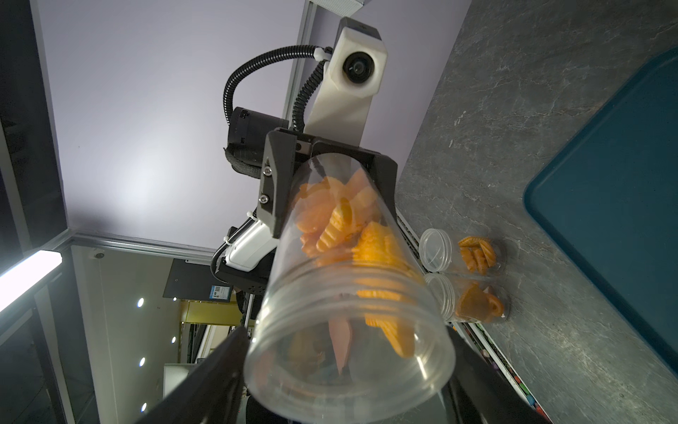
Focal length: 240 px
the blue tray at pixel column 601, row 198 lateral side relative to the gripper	right
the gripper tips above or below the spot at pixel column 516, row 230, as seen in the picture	below
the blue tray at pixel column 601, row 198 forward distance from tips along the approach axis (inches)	7.9
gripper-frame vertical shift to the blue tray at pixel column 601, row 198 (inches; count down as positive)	1.3
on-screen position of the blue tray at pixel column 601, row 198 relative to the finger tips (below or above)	above
